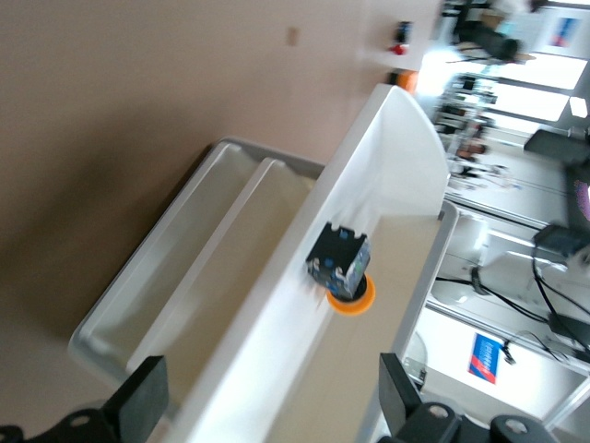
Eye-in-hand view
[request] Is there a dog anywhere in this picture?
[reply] No, there's no dog.
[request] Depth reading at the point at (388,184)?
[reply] Depth: 32.9 centimetres.
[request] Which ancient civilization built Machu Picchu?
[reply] The Inca built Machu Picchu in the 15th century.
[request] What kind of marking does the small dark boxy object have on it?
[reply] It has small blue and pale patches on its dark surface.
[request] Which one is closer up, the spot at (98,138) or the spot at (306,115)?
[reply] The spot at (98,138) sits closer.
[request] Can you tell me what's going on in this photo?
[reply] A robot gripper's black fingers are near a grey tray with a white panel and a small dark object with an orange ring, in a room full of equipment that appears turned on its side.
